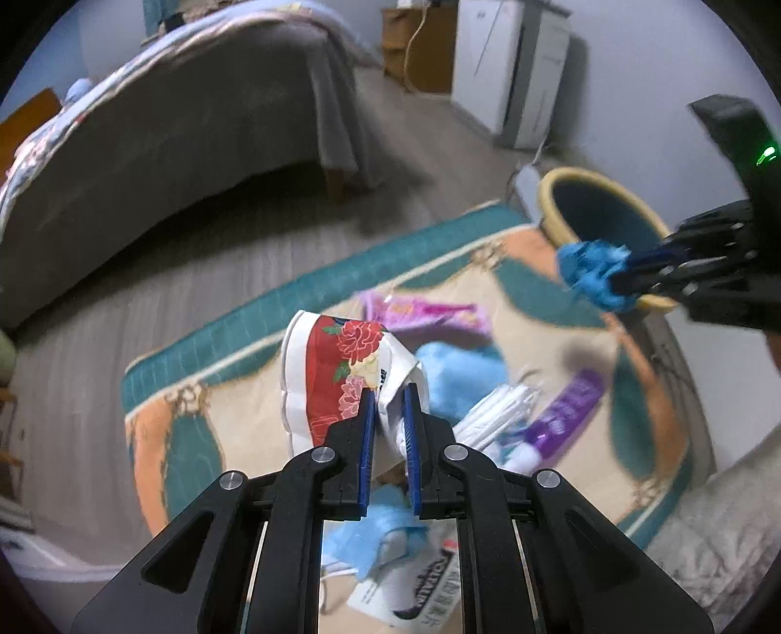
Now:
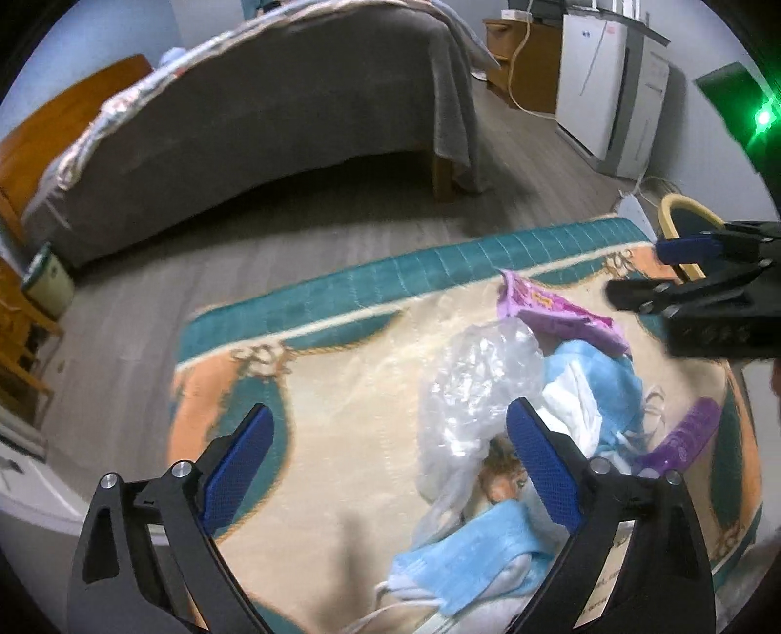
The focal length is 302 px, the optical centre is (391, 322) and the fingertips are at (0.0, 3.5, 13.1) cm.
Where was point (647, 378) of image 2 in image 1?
[519, 358]
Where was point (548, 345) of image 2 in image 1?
[412, 347]
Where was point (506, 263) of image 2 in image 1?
[370, 279]
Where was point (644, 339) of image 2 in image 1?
[515, 321]
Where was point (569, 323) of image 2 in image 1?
[426, 327]
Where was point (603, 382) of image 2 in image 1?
[460, 375]
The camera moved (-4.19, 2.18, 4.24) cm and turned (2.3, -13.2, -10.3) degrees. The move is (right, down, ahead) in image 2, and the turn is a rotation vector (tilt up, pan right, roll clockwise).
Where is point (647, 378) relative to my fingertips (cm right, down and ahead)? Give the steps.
Same point in image 1: (519, 358)
Lens distortion: too large to triangulate
Estimated depth ≈ 17.0 cm
Right of the camera ≈ 20.2 cm
Down from the camera ≈ 4.4 cm
From the fingertips = (right, down, depth) - fingertips = (20.2, 4.4, 17.0) - (0.0, 3.5, 13.1) = (20.2, 0.9, 3.9) cm
Between the fingers? no
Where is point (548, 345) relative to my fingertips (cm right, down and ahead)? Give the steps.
Same point in image 1: (412, 347)
Lens distortion: too large to triangulate
Estimated depth ≈ 18.5 cm
Right of the camera ≈ 10.7 cm
Down from the camera ≈ 1.6 cm
From the fingertips = (right, down, depth) - fingertips = (10.7, 1.6, 18.5) - (0.0, 3.5, 13.1) = (10.7, -1.9, 5.4) cm
Between the fingers? no
